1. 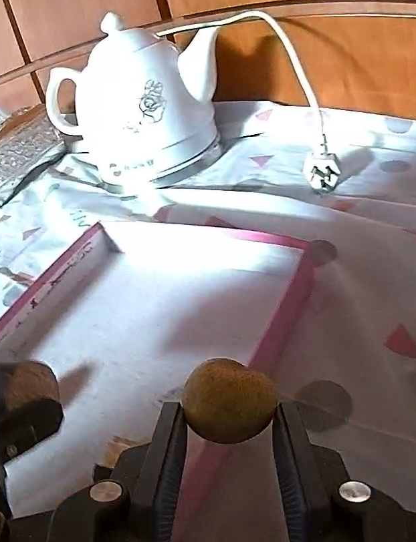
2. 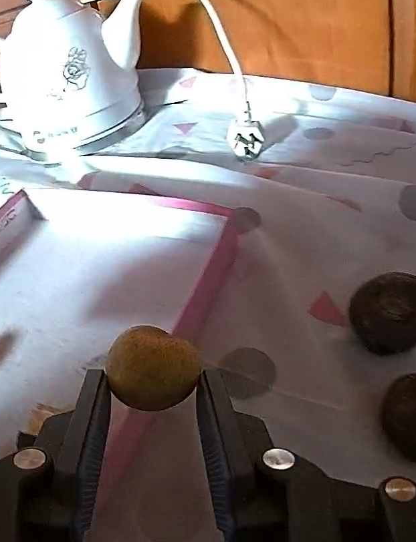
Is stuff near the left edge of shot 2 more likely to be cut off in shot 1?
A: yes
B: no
B
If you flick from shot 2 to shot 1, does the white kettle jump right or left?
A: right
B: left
A
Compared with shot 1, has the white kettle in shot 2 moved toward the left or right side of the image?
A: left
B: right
A
